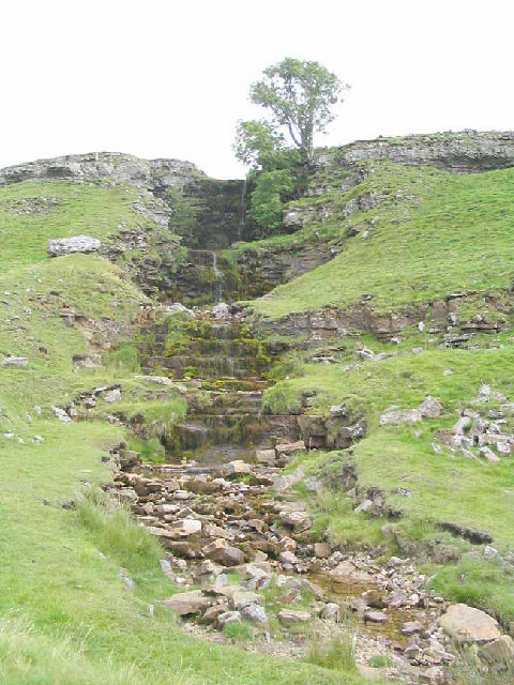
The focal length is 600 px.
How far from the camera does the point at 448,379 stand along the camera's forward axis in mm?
15070

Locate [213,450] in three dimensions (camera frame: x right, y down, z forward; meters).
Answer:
(-1.24, 3.08, 17.17)

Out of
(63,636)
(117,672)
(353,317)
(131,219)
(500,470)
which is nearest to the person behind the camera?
(117,672)

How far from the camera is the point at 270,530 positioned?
11047 millimetres

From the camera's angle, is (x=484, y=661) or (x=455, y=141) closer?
(x=484, y=661)

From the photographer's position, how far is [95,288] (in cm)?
2677

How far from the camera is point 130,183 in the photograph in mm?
43031

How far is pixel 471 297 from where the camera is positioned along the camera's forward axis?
22.2 m

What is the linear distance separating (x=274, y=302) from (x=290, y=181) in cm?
1522

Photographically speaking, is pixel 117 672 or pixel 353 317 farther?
pixel 353 317

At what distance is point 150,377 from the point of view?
1992cm

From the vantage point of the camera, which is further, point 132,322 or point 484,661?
point 132,322

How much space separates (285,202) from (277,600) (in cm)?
3643

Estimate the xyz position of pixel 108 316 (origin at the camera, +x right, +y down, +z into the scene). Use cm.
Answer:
(-624, -110, 2523)

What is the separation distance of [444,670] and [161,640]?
3.06 meters

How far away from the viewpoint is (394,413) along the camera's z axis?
1412 centimetres

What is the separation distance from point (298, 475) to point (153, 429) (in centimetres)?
515

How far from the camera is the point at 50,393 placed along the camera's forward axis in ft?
57.3

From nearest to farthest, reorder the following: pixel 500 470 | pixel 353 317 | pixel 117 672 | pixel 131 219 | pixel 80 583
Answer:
pixel 117 672, pixel 80 583, pixel 500 470, pixel 353 317, pixel 131 219

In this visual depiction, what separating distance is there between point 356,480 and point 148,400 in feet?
27.5

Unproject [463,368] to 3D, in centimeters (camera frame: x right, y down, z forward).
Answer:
(537, 68, 1560)

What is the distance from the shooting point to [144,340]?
24828 mm

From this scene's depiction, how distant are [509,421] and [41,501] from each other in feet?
30.4
